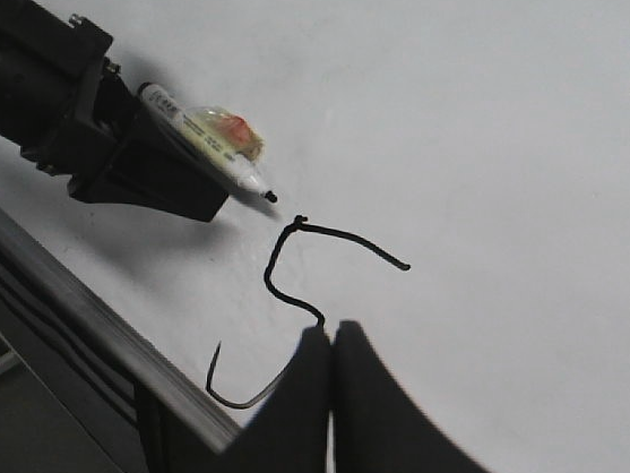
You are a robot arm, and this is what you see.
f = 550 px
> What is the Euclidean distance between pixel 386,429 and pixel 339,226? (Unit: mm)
approximately 242 millimetres
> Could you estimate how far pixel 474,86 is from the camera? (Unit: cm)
approximately 29 centimetres
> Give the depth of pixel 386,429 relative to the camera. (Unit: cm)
approximately 8 centimetres
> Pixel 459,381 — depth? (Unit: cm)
approximately 28 centimetres
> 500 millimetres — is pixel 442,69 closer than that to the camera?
yes
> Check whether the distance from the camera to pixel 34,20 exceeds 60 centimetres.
no
